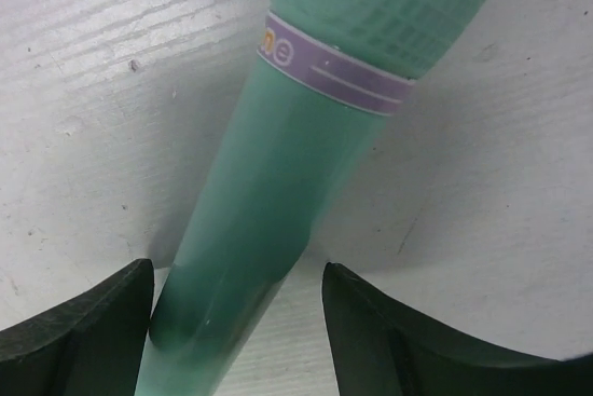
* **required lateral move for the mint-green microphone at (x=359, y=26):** right
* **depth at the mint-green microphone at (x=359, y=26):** 8.0 centimeters
